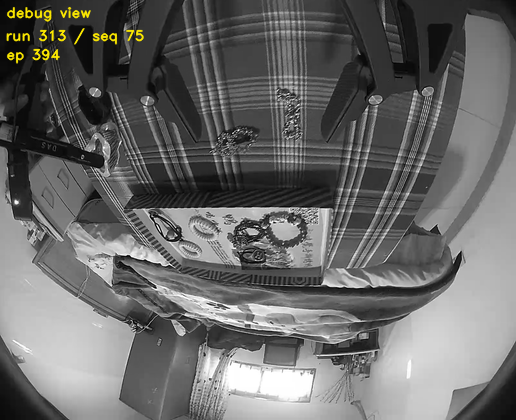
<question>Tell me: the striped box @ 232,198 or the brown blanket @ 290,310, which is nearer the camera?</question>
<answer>striped box</answer>
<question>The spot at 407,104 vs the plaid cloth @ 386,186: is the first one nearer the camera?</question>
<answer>yes</answer>
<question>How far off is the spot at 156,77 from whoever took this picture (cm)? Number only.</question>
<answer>6.3</answer>
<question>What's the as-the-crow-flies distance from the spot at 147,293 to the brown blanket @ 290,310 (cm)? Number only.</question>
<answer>105.6</answer>
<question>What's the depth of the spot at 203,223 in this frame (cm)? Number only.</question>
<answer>30.0</answer>
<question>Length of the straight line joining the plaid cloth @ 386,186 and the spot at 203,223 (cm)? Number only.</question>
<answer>26.6</answer>
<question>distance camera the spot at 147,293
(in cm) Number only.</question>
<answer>115.4</answer>
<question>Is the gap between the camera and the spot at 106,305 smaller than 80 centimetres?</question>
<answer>no</answer>
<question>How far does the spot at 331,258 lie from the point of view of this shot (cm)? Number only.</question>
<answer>33.7</answer>
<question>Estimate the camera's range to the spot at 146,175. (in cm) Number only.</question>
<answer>26.1</answer>
